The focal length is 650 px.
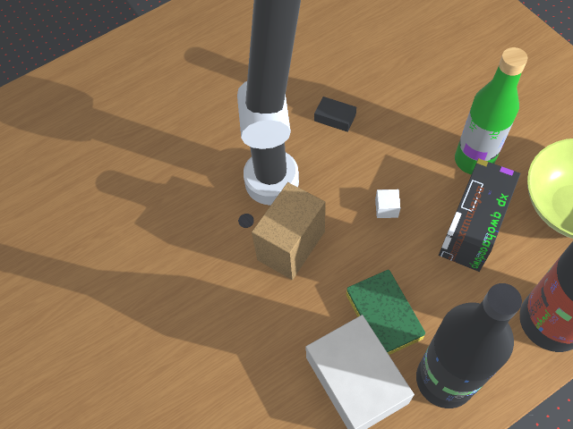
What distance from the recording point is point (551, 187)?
96.6 cm

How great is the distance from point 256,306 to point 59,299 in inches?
11.19

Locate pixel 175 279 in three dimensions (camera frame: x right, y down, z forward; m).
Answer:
(-0.161, 0.093, 0.929)

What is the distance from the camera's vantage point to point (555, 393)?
59.41 inches

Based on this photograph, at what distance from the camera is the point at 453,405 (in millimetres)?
812

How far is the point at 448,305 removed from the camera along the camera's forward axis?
35.20 inches

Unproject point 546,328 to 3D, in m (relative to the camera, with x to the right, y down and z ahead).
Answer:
(0.324, 0.142, 0.813)

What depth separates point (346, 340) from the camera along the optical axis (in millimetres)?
818

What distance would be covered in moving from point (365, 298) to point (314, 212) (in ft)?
0.45

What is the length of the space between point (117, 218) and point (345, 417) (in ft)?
1.47

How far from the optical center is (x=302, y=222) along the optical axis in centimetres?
85.6

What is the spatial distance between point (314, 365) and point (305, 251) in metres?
0.16

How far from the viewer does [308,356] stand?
83.8 cm

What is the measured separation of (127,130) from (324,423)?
0.56m

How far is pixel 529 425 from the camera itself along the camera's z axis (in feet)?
4.85

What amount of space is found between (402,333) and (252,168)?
1.067ft

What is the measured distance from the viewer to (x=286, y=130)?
2.693ft

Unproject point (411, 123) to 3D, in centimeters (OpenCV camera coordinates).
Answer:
(19.9, -14.5, 103.6)
